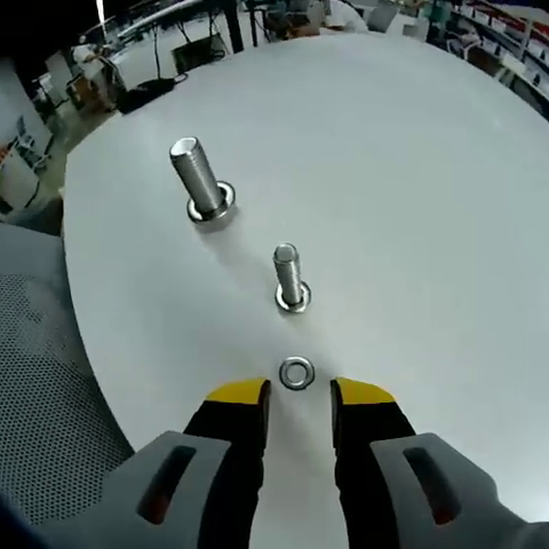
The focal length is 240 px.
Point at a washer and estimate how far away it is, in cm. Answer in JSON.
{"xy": [296, 372], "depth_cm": 12.9}
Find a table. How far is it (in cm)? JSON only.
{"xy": [455, 229], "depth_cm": 16.1}
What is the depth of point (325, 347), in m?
0.134
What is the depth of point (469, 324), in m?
0.132
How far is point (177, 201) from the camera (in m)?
0.182
